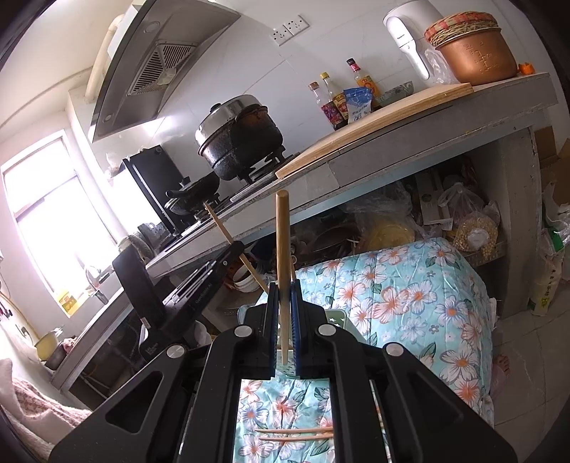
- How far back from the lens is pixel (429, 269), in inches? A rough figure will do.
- Around 14in
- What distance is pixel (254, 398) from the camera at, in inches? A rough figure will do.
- Around 14in
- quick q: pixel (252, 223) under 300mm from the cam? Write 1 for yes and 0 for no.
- 0
